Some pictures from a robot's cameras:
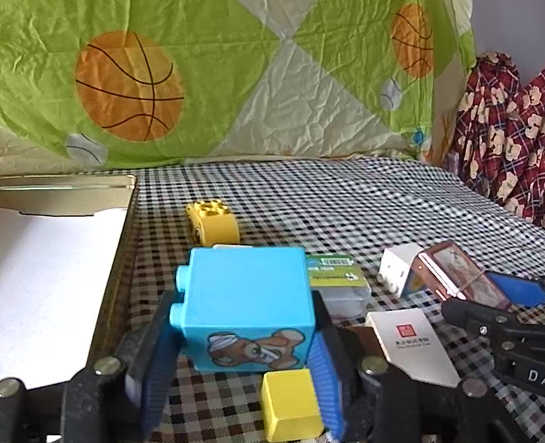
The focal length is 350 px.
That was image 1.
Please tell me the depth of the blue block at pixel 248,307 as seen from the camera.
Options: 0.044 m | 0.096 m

0.096 m

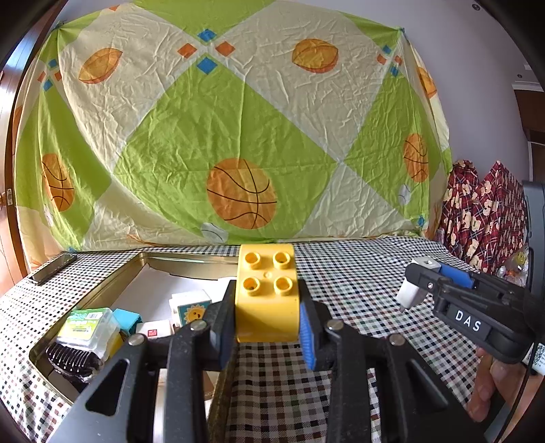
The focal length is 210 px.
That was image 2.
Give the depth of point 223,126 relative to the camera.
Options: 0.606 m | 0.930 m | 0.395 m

0.395 m

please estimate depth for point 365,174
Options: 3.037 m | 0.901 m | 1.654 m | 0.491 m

0.491 m

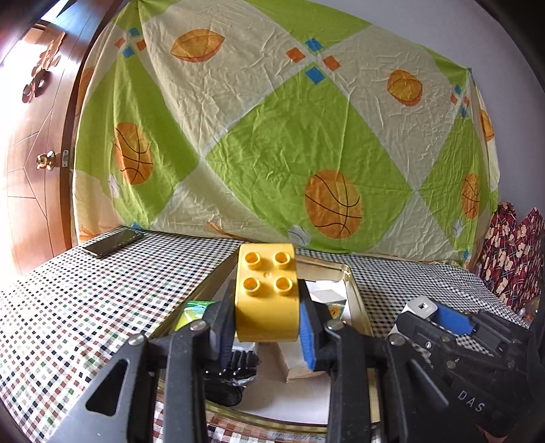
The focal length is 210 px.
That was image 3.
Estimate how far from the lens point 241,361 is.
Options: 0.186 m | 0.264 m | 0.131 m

0.131 m

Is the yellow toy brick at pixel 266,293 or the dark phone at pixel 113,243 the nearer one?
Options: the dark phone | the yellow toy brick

the yellow toy brick

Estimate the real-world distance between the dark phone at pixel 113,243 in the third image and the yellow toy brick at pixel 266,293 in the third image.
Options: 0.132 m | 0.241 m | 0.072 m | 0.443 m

0.443 m

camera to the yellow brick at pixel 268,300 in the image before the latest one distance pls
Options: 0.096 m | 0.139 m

0.096 m

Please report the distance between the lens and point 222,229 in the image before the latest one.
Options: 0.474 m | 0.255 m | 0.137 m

0.474 m

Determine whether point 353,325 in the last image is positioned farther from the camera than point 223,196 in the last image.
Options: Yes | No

No

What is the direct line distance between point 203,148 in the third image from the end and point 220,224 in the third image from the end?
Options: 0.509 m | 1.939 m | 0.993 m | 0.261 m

0.261 m

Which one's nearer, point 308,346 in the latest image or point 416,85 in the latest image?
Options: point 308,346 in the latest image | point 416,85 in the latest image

point 308,346 in the latest image

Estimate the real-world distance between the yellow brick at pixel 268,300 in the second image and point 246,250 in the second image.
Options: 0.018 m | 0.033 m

0.033 m

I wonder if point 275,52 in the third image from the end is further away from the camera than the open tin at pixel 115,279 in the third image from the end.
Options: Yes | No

Yes

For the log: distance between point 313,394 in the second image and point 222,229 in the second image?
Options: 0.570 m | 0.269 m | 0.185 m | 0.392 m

0.392 m

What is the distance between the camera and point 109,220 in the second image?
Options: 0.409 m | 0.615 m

0.409 m

